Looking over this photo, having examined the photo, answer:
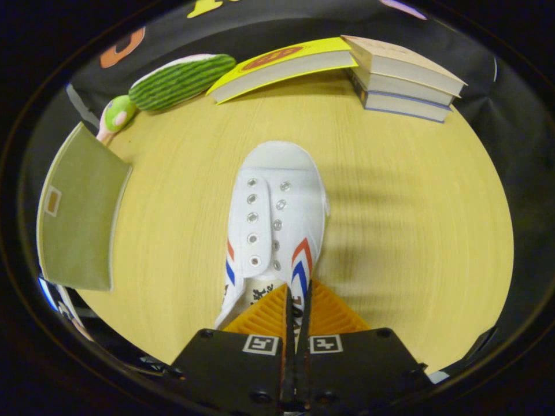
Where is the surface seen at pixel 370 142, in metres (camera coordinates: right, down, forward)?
(0.125, -0.105, 0.218)

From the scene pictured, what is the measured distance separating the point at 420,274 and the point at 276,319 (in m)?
0.163

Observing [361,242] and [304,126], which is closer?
[361,242]

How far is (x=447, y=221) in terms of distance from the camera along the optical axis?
0.157m

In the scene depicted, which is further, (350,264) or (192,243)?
(192,243)

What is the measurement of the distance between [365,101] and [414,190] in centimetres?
18.8

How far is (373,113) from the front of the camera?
24.2 cm

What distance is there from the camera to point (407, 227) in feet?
0.547

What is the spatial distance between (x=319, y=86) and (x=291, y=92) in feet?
0.204

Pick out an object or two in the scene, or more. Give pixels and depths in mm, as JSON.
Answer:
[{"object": "desk", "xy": [398, 231], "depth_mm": 168}]

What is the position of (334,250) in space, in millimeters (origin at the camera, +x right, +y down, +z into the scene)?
(55, 48, 173)

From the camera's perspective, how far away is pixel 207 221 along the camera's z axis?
213 mm

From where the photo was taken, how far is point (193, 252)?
0.200 meters

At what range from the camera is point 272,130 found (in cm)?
25.1

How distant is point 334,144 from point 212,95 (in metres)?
0.267

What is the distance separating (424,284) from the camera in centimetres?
13.7

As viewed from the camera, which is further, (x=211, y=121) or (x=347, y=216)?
(x=211, y=121)

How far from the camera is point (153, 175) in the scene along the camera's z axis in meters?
0.260
